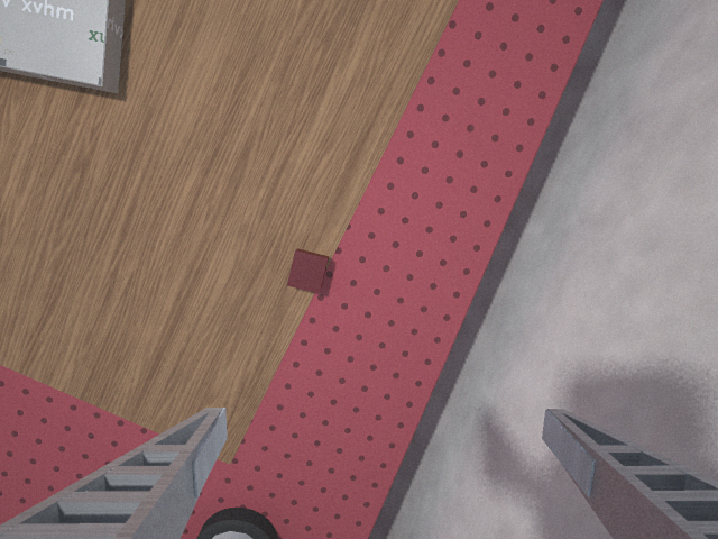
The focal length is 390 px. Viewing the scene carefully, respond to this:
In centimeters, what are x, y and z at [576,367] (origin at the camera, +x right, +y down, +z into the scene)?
(16.2, 7.3, 29.4)

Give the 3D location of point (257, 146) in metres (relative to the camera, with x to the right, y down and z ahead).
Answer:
(-0.096, -0.116, 0.371)

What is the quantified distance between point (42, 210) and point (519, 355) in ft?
1.575

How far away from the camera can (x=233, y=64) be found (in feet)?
1.176

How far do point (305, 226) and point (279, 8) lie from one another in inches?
7.66

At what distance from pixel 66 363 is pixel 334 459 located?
29.7 centimetres

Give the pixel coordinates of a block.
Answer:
(307, 271)

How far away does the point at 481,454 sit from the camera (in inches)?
14.85

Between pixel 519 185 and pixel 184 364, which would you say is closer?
pixel 519 185

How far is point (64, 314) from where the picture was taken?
396 millimetres

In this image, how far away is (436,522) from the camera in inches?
16.30

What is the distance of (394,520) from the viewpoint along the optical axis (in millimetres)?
529

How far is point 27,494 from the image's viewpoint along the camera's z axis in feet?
1.412

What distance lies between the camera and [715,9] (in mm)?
288

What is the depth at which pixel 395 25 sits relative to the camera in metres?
0.354

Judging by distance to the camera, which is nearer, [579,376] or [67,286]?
[579,376]

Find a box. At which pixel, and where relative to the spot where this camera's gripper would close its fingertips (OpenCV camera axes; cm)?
(63, 40), offset (-25.7, -23.1, 23.6)

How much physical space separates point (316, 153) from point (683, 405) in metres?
0.323
